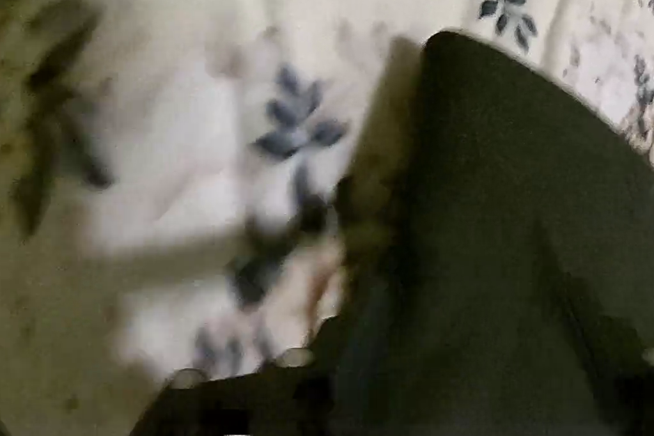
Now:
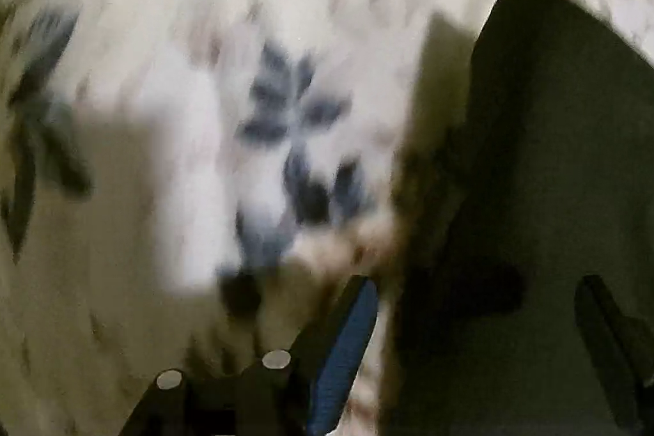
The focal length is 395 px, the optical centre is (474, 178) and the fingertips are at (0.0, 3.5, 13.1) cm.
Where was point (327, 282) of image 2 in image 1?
[319, 283]
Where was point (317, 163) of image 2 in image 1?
[319, 178]
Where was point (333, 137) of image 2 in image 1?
[334, 157]
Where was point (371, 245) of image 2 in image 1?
[357, 251]
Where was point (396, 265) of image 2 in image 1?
[376, 269]
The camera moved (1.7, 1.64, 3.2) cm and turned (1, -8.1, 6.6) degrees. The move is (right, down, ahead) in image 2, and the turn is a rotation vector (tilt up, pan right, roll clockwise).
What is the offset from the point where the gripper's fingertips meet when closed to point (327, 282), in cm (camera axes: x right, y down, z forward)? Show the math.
Match in image 1: (319, 283)
Lens distortion: large, but it mostly cancels out here
With the camera's turn undone = (319, 283) rotated by (-1, 8.1, -6.6) degrees = (392, 299)
Parallax in x = 392 - 327 = 65 px
Pixels from centre = 392 - 474 = -82 px
Depth = (focal length × move right - pixels from centre × move ahead) / parallax = (395 × 1.7 - (-82) × 3.2) / 65 = (671.5 - (-262.4)) / 65 = 933.9 / 65 = 14.4 cm
Right of the camera ≈ -5.8 cm
Down from the camera ≈ 4.1 cm
Offset = (right, down, depth) - fingertips = (-5.8, 4.1, 14.4) - (0.0, 3.5, 13.1) = (-5.8, 0.6, 1.3) cm
Would the fingertips close on that exact spot? no
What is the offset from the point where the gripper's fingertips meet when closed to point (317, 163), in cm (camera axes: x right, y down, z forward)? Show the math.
Match in image 1: (319, 178)
Lens distortion: small
With the camera's turn undone = (319, 178) rotated by (-1, 8.1, -6.6) degrees = (382, 199)
Parallax in x = 382 - 317 = 65 px
Pixels from centre = 382 - 474 = -92 px
Depth = (focal length × move right - pixels from centre × move ahead) / parallax = (395 × 1.7 - (-92) × 3.2) / 65 = (671.5 - (-294.4)) / 65 = 965.9 / 65 = 14.9 cm
Right of the camera ≈ -6.3 cm
Down from the camera ≈ -0.6 cm
Offset = (right, down, depth) - fingertips = (-6.3, -0.6, 14.9) - (0.0, 3.5, 13.1) = (-6.3, -4.1, 1.8) cm
Would the fingertips close on that exact spot? no
